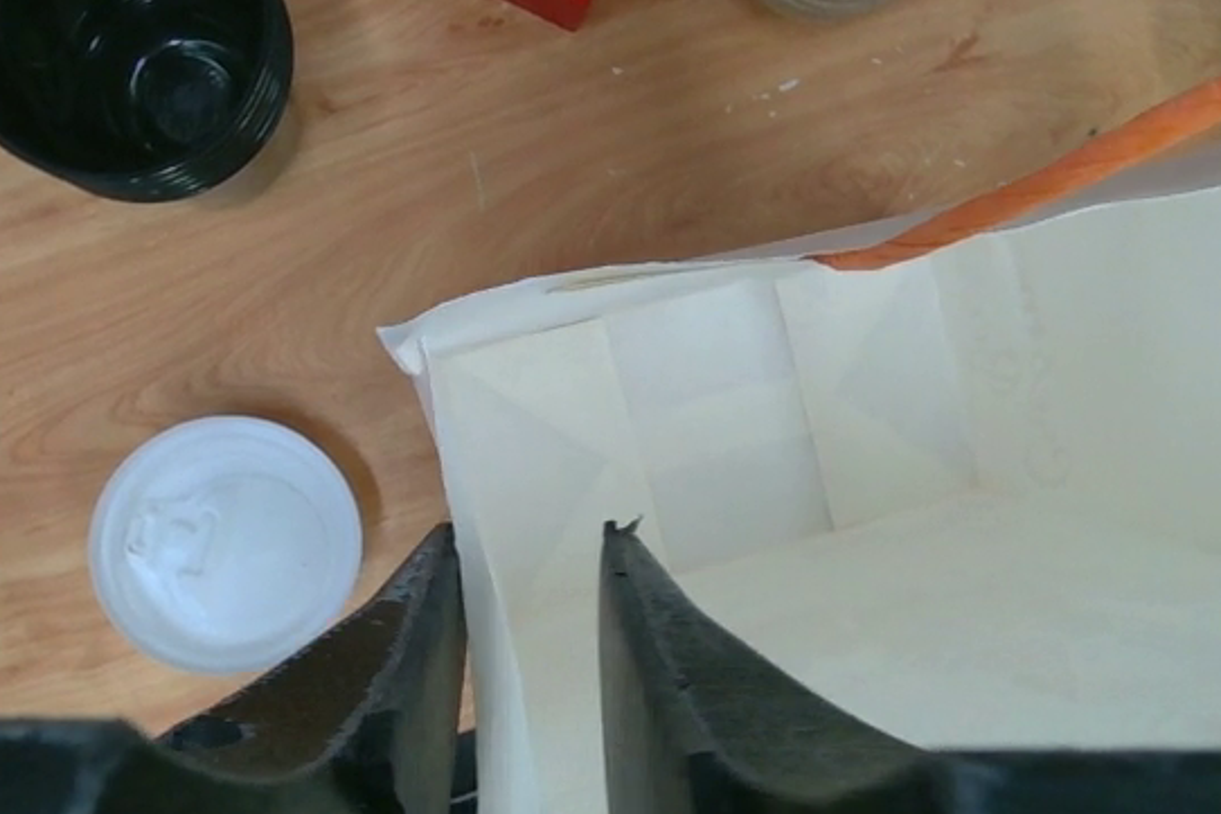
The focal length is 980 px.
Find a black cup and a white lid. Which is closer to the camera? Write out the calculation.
Black cup: pixel (109, 25), depth ≈ 31.9 cm
White lid: pixel (224, 542), depth ≈ 35.2 cm
Comparison: 31.9 < 35.2
Answer: black cup
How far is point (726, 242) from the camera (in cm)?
39.7
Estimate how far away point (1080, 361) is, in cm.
32.0
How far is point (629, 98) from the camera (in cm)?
39.0
